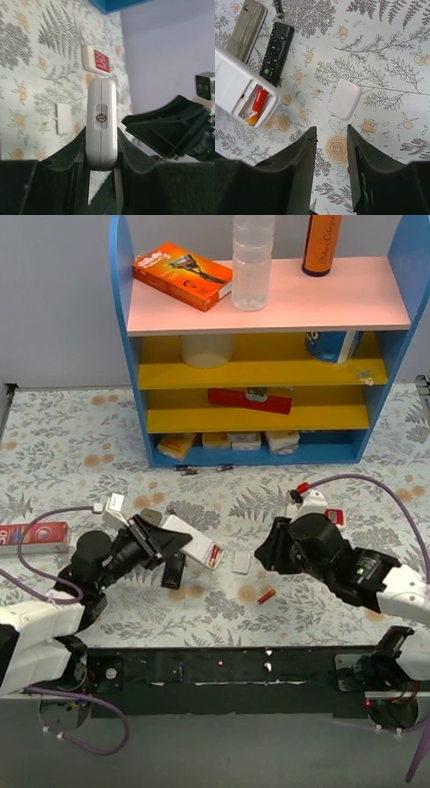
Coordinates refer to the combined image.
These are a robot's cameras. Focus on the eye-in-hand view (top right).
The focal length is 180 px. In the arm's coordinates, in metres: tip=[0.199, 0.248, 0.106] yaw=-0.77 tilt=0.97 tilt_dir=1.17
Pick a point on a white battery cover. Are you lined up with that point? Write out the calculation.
White battery cover: at (345, 99)
Where the gripper would land, going straight down: (366, 123)
Gap right in the picture ≈ -0.026 m
Gap up in the picture ≈ 0.032 m
Picture right, in the arm's axes = (cos(yaw), sin(yaw)) = (cos(-0.77), sin(-0.77)) = (0.718, -0.696)
Picture up, in the arm's axes = (-sin(yaw), cos(yaw)) = (0.696, 0.718)
Move = gap right · picture right + gap up · picture up = -0.026 · (0.718, -0.696) + 0.032 · (0.696, 0.718) = (0.004, 0.041) m
Target = tip + move = (0.199, 0.248) + (0.004, 0.041) = (0.203, 0.289) m
Distance to move = √(0.004² + 0.041²) = 0.041 m
Lined up (within 0.02 m)? 0.041 ≥ 0.02, so no
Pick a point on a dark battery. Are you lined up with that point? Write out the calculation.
Dark battery: at (278, 6)
Where the gripper would land, going straight down: (366, 123)
Gap right in the picture ≈ -0.141 m
Gap up in the picture ≈ 0.185 m
Picture right, in the arm's axes = (cos(yaw), sin(yaw)) = (cos(-0.77), sin(-0.77)) = (0.718, -0.696)
Picture up, in the arm's axes = (-sin(yaw), cos(yaw)) = (0.696, 0.718)
Move = gap right · picture right + gap up · picture up = -0.141 · (0.718, -0.696) + 0.185 · (0.696, 0.718) = (0.028, 0.231) m
Target = tip + move = (0.199, 0.248) + (0.028, 0.231) = (0.227, 0.479) m
Distance to move = √(0.028² + 0.231²) = 0.233 m
Lined up (within 0.02 m)? 0.233 ≥ 0.02, so no
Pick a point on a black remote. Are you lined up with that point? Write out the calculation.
Black remote: at (276, 47)
Where the gripper would land, going straight down: (366, 123)
Gap right in the picture ≈ -0.138 m
Gap up in the picture ≈ 0.114 m
Picture right, in the arm's axes = (cos(yaw), sin(yaw)) = (cos(-0.77), sin(-0.77)) = (0.718, -0.696)
Picture up, in the arm's axes = (-sin(yaw), cos(yaw)) = (0.696, 0.718)
Move = gap right · picture right + gap up · picture up = -0.138 · (0.718, -0.696) + 0.114 · (0.696, 0.718) = (-0.020, 0.178) m
Target = tip + move = (0.199, 0.248) + (-0.020, 0.178) = (0.179, 0.426) m
Distance to move = √((-0.020)² + 0.178²) = 0.179 m
Lined up (within 0.02 m)? 0.179 ≥ 0.02, so no
